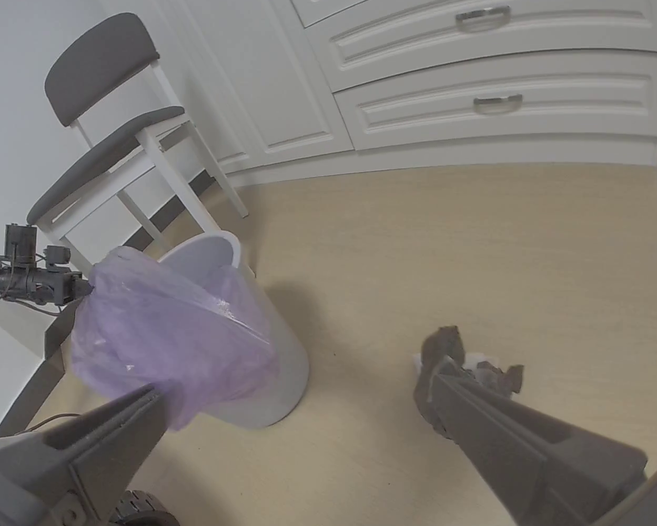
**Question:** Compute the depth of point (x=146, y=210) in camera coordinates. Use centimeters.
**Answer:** Estimated at 115.3 cm.

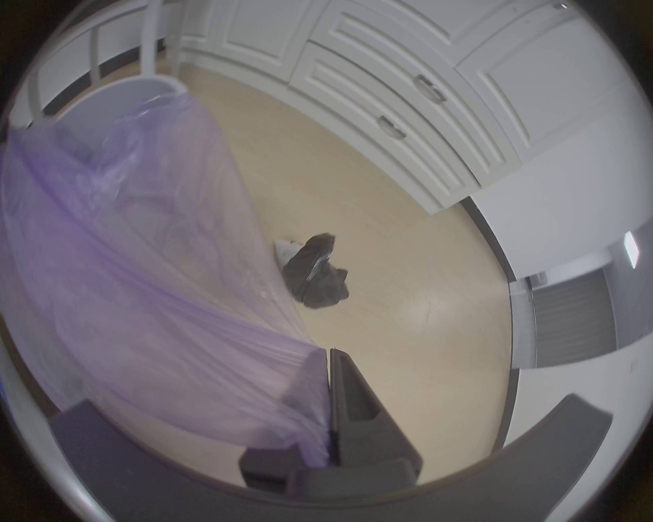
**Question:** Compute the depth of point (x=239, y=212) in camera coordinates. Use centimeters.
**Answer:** Estimated at 31.1 cm.

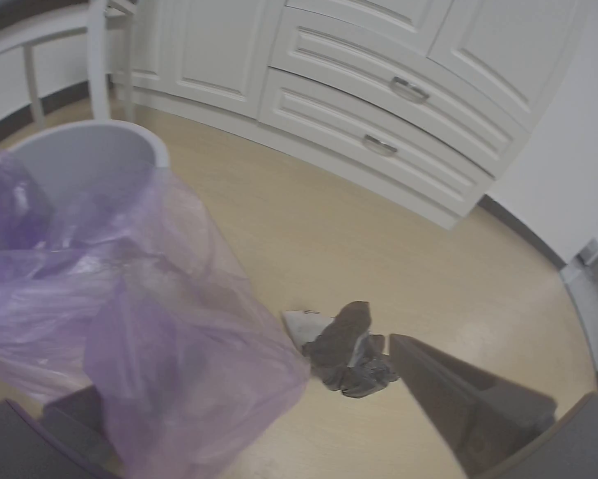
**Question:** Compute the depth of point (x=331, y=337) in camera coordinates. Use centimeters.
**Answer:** Estimated at 20.7 cm.

